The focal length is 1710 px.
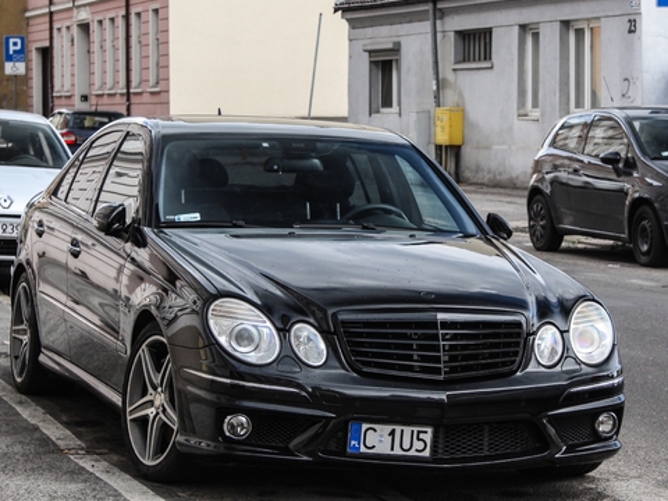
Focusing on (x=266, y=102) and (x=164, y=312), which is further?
(x=266, y=102)

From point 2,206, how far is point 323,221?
23.7 feet

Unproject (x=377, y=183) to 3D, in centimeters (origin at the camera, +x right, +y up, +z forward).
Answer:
(20, 31, 778)

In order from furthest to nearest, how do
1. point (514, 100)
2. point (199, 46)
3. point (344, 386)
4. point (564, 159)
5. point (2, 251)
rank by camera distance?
1. point (199, 46)
2. point (514, 100)
3. point (564, 159)
4. point (2, 251)
5. point (344, 386)

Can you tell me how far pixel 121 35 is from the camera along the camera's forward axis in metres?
52.0

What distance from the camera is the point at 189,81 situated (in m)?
47.3

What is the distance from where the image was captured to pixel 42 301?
8.57 m

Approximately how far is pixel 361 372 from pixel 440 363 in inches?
11.5

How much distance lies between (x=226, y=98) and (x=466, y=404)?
4205 centimetres

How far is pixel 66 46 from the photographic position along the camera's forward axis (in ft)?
190

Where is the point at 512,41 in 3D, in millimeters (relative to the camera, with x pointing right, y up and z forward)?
(3417, 4002, 32553)

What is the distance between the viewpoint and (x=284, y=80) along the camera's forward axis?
48.5 metres

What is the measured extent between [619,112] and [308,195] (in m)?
11.2

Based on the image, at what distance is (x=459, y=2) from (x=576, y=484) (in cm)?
2796

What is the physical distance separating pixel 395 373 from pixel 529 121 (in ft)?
86.5

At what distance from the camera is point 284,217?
7361mm

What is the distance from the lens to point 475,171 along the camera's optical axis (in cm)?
3402

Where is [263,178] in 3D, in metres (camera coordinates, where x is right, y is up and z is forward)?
(-0.31, 0.32, 7.52)

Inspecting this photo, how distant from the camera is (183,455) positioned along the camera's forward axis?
20.8 ft

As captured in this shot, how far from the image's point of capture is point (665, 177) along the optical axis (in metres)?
16.8

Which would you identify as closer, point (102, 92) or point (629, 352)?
point (629, 352)

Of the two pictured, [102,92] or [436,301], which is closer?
[436,301]

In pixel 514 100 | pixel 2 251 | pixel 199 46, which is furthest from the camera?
pixel 199 46
